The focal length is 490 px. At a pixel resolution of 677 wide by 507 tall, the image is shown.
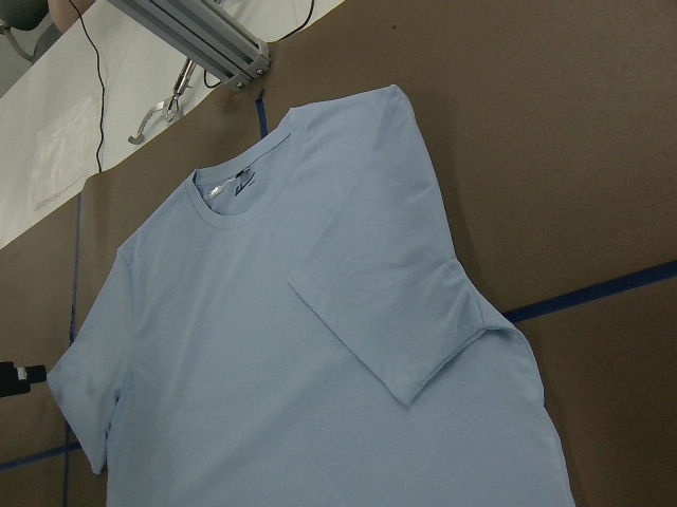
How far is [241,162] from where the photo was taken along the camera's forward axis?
592mm

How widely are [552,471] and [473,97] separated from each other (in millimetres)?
305

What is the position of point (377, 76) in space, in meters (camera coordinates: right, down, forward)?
(0.038, -0.181, 0.504)

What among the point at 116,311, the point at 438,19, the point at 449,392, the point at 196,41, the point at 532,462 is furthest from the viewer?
the point at 116,311

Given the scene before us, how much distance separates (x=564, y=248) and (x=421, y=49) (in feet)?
0.81

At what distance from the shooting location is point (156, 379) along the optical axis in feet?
1.91

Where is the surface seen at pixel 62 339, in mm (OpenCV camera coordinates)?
(-412, 131, 728)

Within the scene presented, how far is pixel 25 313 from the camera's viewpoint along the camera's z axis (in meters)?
0.81

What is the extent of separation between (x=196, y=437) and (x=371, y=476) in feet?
0.71

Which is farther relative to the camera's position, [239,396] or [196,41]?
[196,41]

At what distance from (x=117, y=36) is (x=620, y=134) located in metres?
1.12

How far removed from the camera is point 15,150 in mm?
1307

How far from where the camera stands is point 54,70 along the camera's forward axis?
1.29 metres

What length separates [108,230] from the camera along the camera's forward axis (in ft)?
2.40

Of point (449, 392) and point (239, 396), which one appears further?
point (239, 396)

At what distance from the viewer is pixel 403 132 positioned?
1.498 feet

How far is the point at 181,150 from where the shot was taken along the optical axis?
0.67 meters

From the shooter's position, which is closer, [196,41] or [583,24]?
[583,24]

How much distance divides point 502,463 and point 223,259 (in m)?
0.36

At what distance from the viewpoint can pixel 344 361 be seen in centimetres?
43.9

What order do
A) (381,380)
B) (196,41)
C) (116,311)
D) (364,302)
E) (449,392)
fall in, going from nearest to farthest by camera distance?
(449,392), (381,380), (364,302), (196,41), (116,311)

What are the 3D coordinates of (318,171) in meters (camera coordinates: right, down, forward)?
(-0.022, -0.085, 0.516)

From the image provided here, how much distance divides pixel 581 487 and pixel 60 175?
3.822 feet
